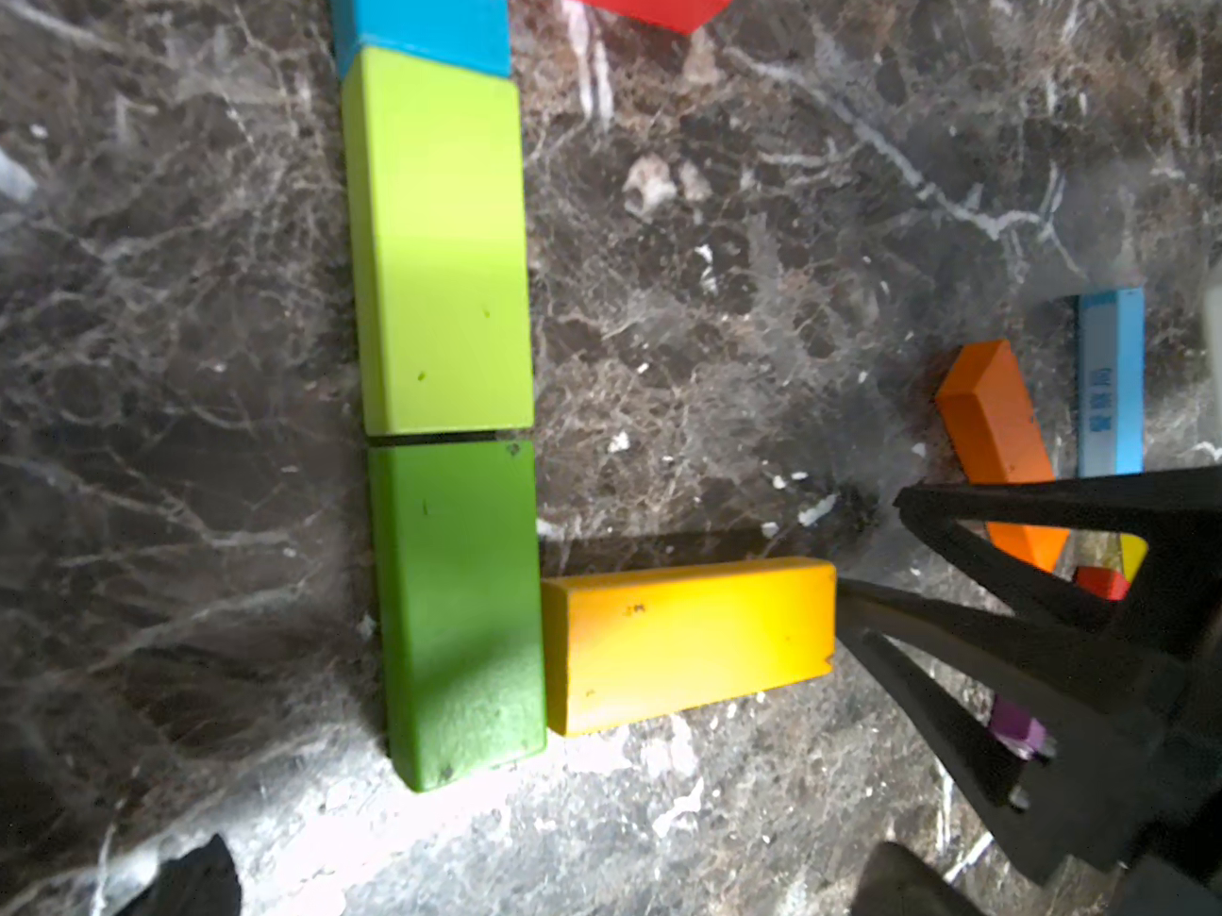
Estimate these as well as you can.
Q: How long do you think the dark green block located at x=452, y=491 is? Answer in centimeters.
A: 5.9 centimetres
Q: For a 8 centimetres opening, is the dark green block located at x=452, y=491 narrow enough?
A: yes
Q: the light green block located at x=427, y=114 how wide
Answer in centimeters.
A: 3.2 centimetres
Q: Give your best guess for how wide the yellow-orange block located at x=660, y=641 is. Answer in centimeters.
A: 3.1 centimetres
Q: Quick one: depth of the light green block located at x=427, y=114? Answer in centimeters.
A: 11.1 centimetres
